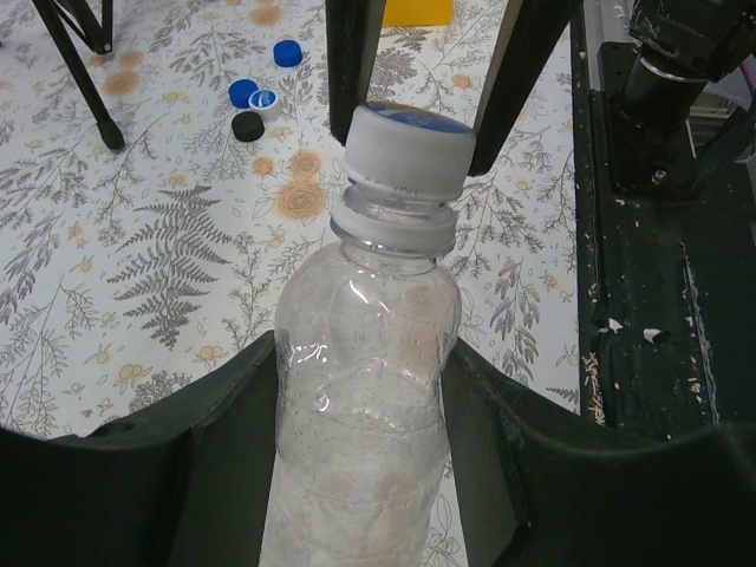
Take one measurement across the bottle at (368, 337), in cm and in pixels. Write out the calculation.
Actual size ≈ 4.9 cm
Edge pixels: (275, 330), (453, 345)
Apparent size = √((453 - 275)² + (345 - 330)²) = 179 px
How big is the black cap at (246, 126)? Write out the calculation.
Actual size ≈ 3.0 cm
Edge pixels: (232, 126), (264, 126)
Apparent size = 264 - 232 = 32 px
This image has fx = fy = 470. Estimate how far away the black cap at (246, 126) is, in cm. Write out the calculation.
Depth = focal length × actual size / apparent size = 470 × 3.0 / 32 = 44.1 cm
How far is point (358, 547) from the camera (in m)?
0.131
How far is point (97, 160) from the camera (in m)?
0.442
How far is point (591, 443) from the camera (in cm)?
6.4
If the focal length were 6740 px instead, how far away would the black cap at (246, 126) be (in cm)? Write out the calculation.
Depth = focal length × actual size / apparent size = 6740 × 3.0 / 32 = 631.9 cm
